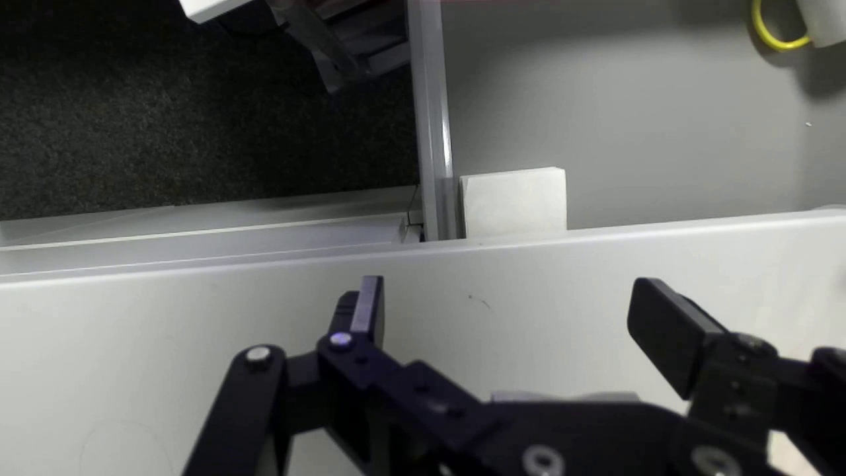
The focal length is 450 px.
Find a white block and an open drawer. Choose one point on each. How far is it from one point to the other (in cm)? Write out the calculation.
White block: pixel (516, 203), depth: about 48.1 cm
Open drawer: pixel (648, 146), depth: about 48.7 cm
Offset in the image plane: about 15.7 cm
Depth offset = 48.7 - 48.1 = 0.6 cm
Total distance = sqrt(offset in the image plane^2 + depth offset^2) = sqrt(15.7^2 + 0.6^2) = 15.7 cm
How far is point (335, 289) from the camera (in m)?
0.350
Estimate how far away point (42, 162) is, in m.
1.288
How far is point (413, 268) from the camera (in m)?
0.345
